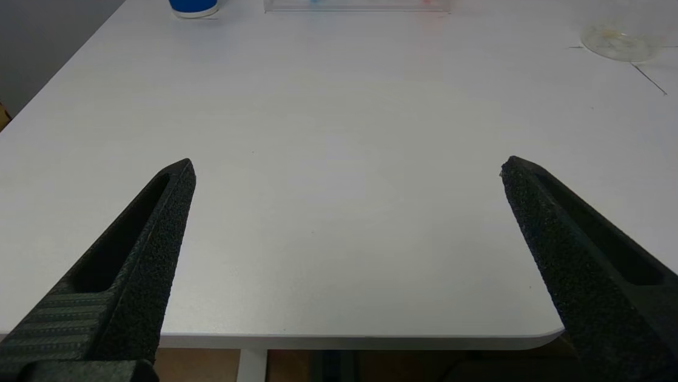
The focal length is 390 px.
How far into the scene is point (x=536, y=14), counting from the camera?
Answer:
around 50.5cm
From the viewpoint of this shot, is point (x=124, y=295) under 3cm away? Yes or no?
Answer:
no
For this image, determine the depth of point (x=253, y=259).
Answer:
around 24.5cm
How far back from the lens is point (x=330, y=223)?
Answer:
around 26.5cm
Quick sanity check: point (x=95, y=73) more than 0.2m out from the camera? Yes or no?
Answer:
yes
